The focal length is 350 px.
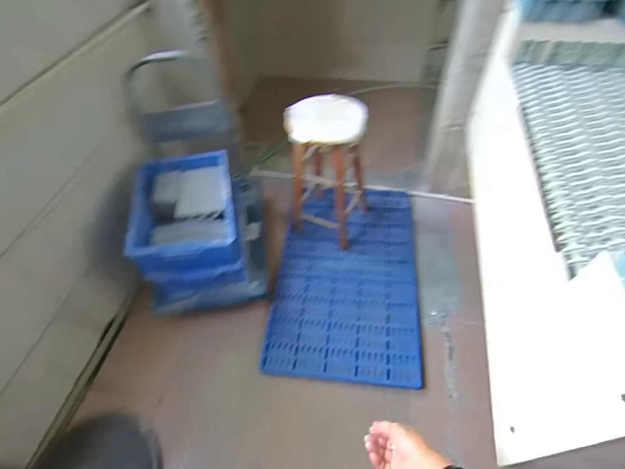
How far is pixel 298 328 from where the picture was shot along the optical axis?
4.671ft

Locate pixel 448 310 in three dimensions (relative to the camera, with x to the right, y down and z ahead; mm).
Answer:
(609, 343, 1569)

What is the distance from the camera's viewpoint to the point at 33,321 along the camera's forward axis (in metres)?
1.20

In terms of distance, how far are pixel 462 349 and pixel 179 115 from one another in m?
1.54

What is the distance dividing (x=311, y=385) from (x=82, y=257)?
1.01 m

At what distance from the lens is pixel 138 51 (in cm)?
139.6

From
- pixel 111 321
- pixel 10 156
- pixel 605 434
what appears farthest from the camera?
pixel 111 321

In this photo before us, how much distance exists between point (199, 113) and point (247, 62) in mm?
958

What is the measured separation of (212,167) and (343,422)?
1.05 metres

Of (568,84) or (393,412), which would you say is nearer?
(568,84)

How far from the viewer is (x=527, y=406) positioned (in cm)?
56.9

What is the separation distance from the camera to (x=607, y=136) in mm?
717

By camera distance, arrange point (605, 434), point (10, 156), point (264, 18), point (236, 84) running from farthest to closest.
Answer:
point (264, 18)
point (236, 84)
point (10, 156)
point (605, 434)

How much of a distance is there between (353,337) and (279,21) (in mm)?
1975

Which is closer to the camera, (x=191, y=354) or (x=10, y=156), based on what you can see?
(x=10, y=156)

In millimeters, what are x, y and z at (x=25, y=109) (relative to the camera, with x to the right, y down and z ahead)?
(-867, -377, 1055)

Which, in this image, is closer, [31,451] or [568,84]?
[568,84]

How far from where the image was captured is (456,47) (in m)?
1.44

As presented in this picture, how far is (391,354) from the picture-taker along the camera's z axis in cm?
132.9

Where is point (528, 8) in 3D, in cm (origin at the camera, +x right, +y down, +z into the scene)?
(50.5, -52.9, 81.9)

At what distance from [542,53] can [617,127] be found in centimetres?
29.6

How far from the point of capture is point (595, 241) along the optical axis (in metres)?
0.57

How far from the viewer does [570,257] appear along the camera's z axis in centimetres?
56.1
